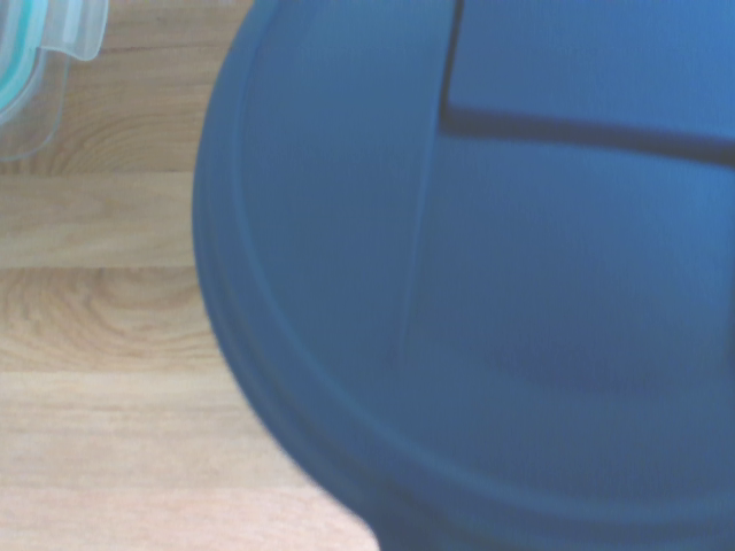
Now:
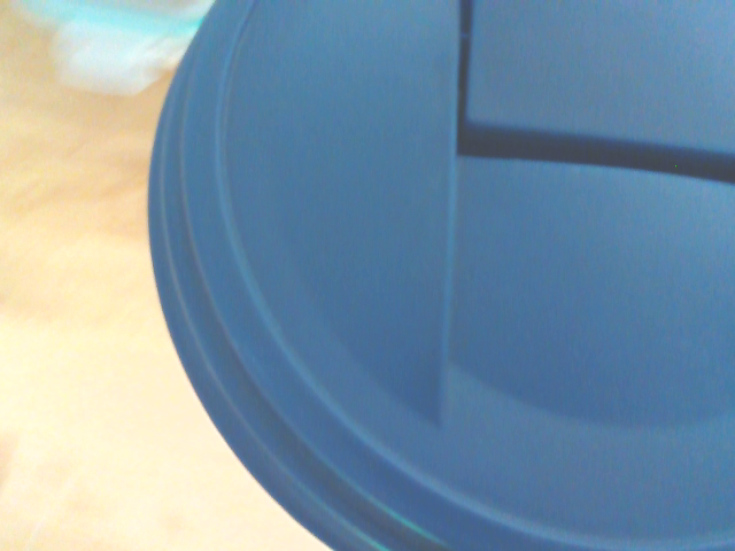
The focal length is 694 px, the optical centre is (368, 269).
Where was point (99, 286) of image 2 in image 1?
out of view
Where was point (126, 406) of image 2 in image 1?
out of view
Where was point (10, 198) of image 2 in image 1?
out of view
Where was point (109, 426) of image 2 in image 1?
out of view
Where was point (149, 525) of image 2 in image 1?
out of view
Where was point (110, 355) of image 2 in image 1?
out of view
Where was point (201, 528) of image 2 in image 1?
out of view
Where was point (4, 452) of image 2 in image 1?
out of view
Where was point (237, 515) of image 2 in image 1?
out of view
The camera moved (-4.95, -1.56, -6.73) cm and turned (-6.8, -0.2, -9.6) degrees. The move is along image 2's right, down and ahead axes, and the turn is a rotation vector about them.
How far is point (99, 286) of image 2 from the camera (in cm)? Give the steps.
Same point in image 1: out of view, so can't triangulate
Depth ≈ 40.0 cm
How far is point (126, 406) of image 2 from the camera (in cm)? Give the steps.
Same point in image 1: out of view, so can't triangulate
Depth ≈ 38.5 cm
